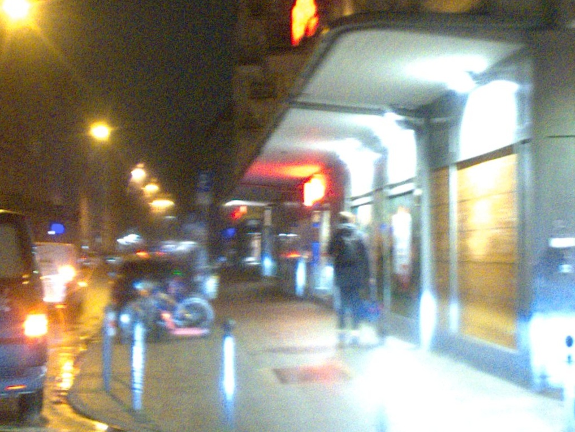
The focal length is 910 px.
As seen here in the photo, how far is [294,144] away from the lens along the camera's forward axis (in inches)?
730

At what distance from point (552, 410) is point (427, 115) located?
5.64 m

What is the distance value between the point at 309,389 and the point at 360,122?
250 inches

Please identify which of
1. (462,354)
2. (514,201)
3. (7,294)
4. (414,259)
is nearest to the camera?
(7,294)

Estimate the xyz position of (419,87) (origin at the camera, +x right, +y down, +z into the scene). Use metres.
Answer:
(1.72, -1.60, 11.87)

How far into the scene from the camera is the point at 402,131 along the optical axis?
13230 millimetres

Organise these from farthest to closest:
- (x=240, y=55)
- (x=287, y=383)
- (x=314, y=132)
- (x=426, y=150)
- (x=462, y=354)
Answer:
1. (x=240, y=55)
2. (x=314, y=132)
3. (x=426, y=150)
4. (x=462, y=354)
5. (x=287, y=383)

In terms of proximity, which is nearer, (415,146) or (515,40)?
(515,40)

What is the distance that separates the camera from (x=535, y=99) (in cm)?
903

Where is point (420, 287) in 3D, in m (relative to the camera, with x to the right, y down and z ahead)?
(1.95, 0.99, 13.25)

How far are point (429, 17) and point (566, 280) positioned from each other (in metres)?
2.82

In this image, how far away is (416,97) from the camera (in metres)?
12.5

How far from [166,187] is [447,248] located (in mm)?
8869

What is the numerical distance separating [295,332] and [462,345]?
20.8 ft

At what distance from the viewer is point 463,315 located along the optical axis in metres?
11.6

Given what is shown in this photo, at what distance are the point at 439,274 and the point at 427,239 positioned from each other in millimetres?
518

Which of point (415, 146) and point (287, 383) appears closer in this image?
point (287, 383)

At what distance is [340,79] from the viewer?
11.6 meters

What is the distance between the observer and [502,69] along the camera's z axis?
32.4 ft

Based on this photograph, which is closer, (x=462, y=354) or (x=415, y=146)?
(x=462, y=354)

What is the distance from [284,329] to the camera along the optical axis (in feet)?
59.3

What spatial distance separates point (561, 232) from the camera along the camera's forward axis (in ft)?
29.3

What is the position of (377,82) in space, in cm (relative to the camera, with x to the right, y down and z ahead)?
(115, -160, 1154)
